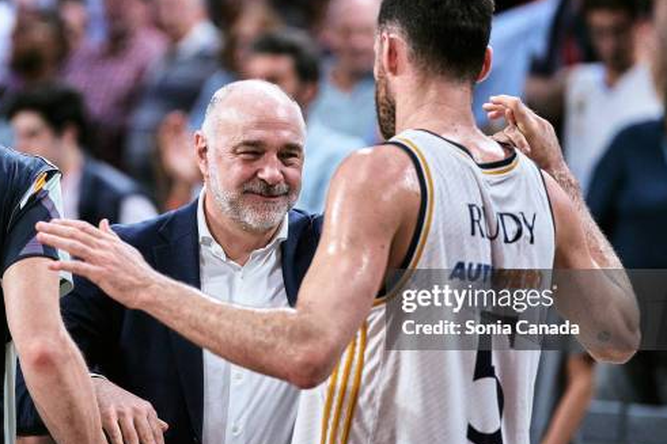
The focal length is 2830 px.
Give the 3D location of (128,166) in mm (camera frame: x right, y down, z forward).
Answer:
(-1526, -414, 21035)

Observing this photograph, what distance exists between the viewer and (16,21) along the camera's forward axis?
71.7 ft

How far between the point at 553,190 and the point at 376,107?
0.57 m

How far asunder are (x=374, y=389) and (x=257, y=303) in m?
1.57

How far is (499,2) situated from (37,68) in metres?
4.03

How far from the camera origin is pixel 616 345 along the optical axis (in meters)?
8.27

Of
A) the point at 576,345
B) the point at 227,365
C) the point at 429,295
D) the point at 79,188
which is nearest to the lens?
the point at 429,295

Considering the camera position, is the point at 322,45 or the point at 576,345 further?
the point at 322,45

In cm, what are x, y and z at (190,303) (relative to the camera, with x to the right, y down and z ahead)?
(-36, 20, 710)

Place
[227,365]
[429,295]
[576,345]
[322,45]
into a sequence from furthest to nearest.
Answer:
[322,45] → [576,345] → [227,365] → [429,295]

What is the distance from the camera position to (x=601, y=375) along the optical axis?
1533cm

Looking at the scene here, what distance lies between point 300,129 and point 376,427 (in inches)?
78.4

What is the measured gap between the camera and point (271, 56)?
15.5 metres

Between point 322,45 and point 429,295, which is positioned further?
point 322,45

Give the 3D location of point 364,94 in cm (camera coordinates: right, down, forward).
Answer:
(19, -78, 1738)

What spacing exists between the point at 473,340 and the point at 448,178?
1.56 ft

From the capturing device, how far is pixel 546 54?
18353 millimetres

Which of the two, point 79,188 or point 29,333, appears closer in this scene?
point 29,333

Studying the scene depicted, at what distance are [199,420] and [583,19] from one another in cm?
1012

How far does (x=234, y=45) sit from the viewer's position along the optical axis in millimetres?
19884

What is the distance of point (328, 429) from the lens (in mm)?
7599

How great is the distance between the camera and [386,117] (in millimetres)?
8103

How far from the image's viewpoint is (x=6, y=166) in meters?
7.88
